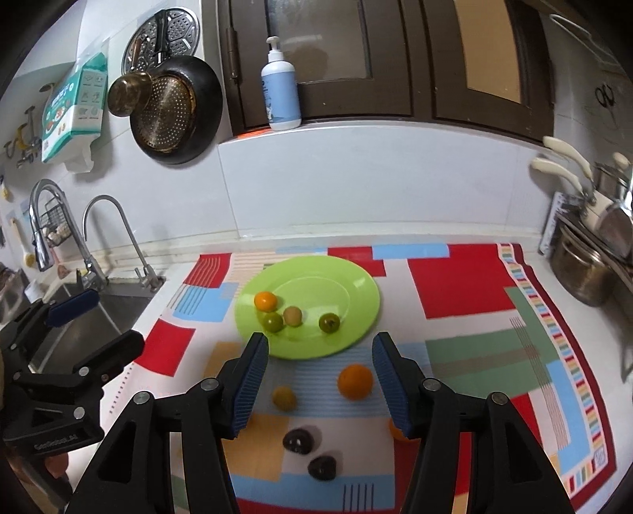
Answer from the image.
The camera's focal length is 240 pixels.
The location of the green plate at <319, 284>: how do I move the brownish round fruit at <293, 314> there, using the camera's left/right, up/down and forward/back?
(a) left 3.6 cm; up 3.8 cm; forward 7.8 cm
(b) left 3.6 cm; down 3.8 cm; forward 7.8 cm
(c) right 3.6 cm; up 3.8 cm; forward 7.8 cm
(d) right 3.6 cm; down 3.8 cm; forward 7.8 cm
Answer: c
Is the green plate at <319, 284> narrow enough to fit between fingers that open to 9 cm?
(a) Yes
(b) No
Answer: b
